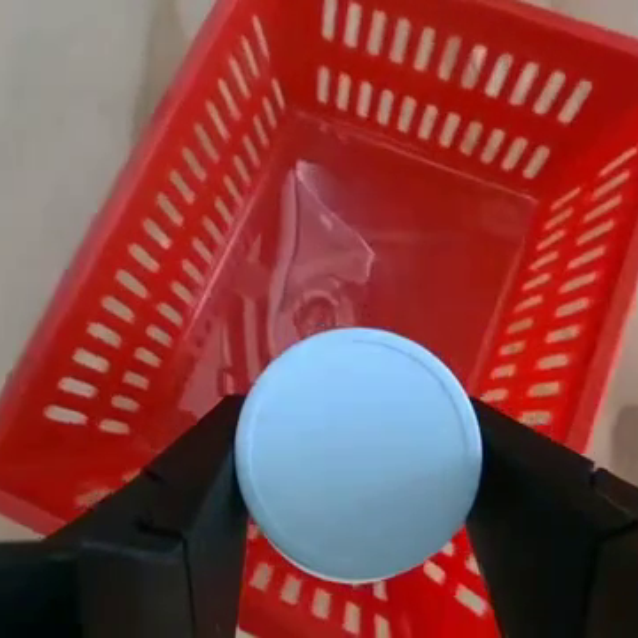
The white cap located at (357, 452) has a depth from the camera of 8.2 centimeters.
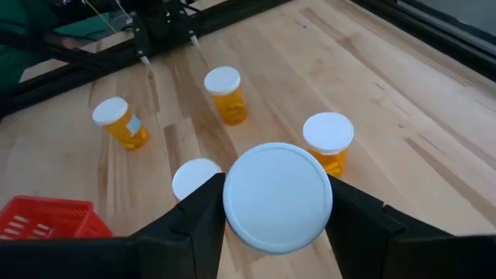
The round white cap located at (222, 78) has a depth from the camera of 31.0 centimeters.
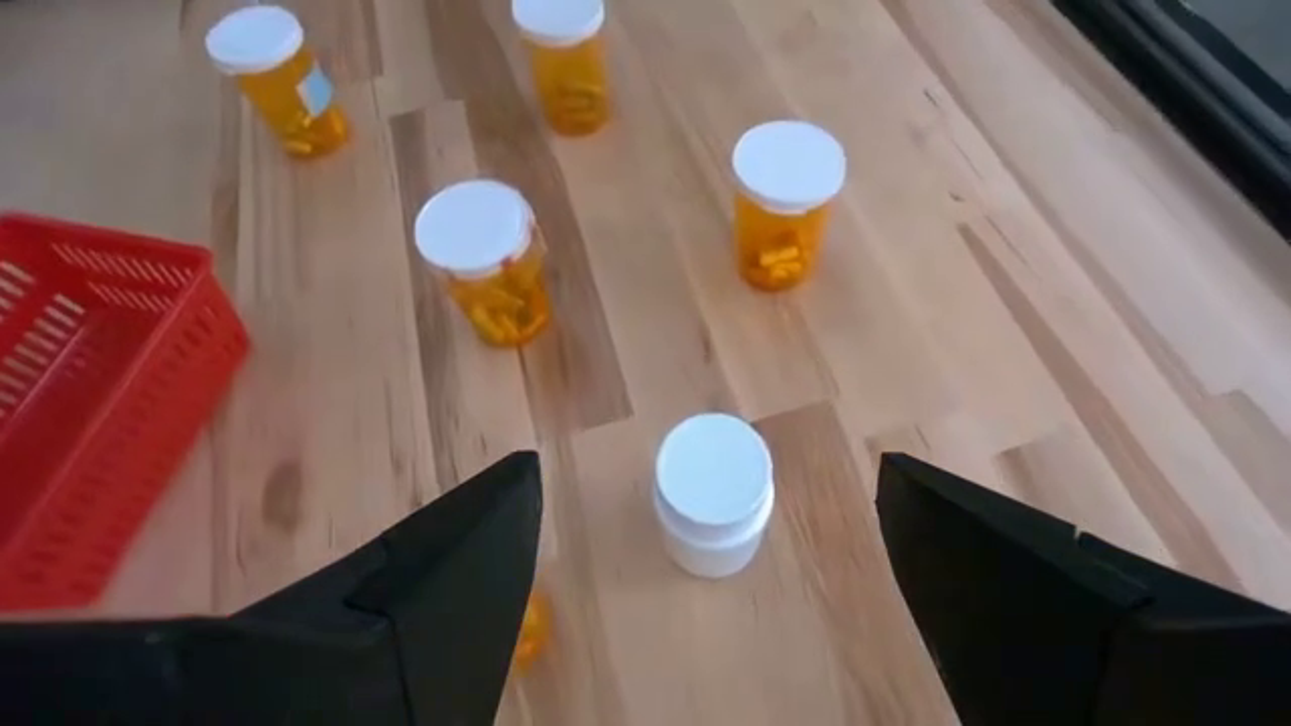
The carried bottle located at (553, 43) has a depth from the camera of 31.4 centimeters.
